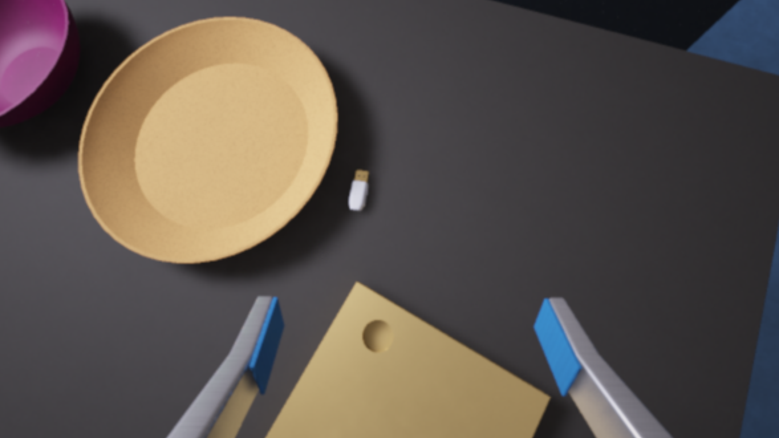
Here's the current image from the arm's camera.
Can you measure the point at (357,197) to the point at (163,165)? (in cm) 21.0
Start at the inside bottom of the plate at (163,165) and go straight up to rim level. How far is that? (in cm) 2.7
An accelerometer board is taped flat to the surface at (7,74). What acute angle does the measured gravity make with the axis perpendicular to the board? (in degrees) 1
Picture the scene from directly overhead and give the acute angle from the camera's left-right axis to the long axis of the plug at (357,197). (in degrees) 80
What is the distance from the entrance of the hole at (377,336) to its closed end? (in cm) 0.9
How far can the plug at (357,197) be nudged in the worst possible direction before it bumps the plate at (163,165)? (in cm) 3.2
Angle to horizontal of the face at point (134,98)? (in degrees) 38
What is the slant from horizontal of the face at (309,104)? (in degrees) 35
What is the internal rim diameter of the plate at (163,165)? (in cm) 25.4
